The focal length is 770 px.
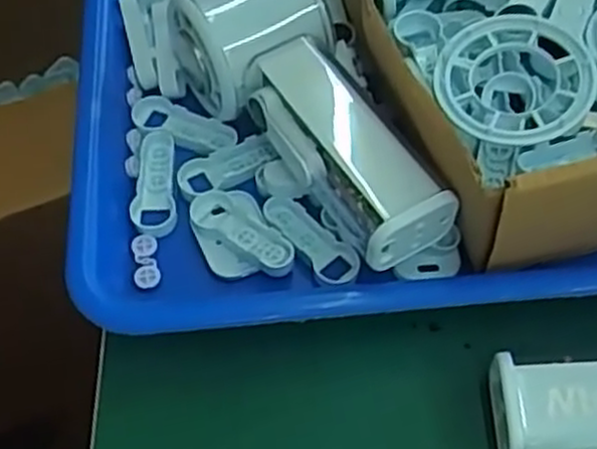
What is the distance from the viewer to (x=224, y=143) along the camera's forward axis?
345 mm

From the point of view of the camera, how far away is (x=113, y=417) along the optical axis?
0.937 ft

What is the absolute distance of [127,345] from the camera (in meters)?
0.293

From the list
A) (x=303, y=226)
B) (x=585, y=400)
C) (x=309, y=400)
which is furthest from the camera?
(x=303, y=226)

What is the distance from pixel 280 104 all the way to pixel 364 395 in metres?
0.122

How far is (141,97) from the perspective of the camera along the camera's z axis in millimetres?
358

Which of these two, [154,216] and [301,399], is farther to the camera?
[154,216]

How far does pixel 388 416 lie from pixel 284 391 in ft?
0.134

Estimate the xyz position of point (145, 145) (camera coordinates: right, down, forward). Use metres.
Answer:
(-0.069, -0.035, 0.345)

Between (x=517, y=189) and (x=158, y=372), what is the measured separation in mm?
149

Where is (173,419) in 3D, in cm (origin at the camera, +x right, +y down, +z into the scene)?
(-4.7, 7.3, 28.8)

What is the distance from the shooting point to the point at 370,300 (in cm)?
28.8

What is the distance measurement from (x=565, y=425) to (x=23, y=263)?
353 millimetres

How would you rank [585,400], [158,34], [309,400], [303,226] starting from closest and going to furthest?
[585,400] < [309,400] < [303,226] < [158,34]

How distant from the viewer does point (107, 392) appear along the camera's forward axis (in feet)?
0.944

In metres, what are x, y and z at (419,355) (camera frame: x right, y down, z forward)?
(0.049, 0.053, 0.306)

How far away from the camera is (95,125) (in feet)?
1.086

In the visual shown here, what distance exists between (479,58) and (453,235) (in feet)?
0.231

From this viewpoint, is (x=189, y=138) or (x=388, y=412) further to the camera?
(x=189, y=138)

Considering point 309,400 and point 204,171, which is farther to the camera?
point 204,171

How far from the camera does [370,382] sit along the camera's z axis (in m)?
0.300

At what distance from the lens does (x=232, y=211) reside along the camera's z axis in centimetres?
32.8
